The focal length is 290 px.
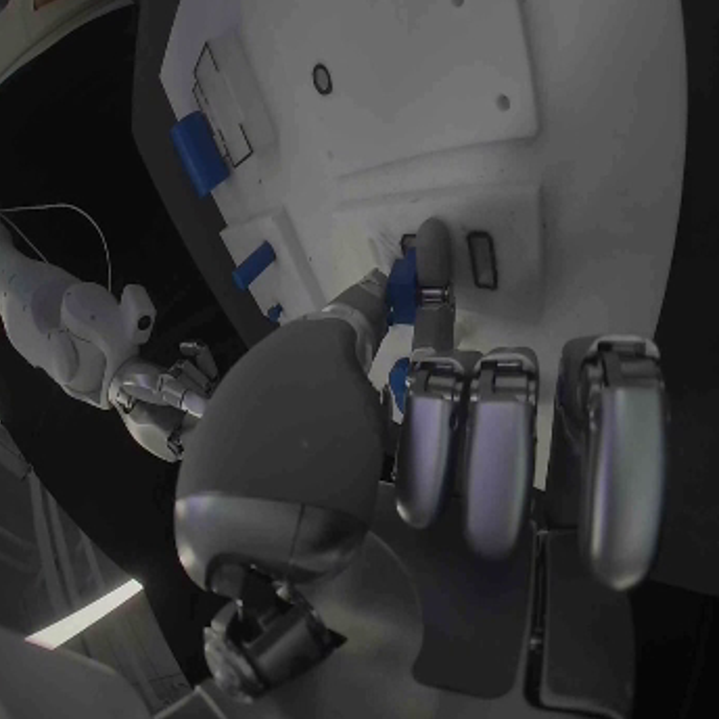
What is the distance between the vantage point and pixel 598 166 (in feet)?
0.207

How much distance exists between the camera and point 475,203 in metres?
0.099

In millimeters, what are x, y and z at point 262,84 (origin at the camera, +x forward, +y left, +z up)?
(139, 65, 135)

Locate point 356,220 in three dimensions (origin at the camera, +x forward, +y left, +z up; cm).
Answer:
(15.1, 0.2, 6.2)

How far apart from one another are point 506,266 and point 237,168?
232mm

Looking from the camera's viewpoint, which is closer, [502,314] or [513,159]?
[513,159]

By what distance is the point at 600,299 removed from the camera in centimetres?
9.0

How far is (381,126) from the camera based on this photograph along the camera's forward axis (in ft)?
0.338

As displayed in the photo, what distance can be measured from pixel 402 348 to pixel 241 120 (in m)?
0.173

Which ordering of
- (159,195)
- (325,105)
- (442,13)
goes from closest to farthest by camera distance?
(442,13)
(325,105)
(159,195)

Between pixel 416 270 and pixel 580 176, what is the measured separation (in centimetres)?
7.9

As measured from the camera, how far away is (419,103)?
86 mm

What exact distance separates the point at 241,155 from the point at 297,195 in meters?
0.046

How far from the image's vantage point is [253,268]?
22.1 centimetres

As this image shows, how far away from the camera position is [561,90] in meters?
0.058

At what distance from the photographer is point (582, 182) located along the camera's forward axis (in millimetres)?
71

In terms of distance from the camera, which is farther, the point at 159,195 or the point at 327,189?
the point at 159,195

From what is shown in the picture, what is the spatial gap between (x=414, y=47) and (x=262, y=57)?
11.0 cm

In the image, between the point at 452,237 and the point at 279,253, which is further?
the point at 279,253

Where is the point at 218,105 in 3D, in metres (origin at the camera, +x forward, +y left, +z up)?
(0.152, 0.102, 0.137)

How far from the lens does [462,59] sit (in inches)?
2.62

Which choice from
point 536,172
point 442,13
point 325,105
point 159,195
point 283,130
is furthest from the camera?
point 159,195
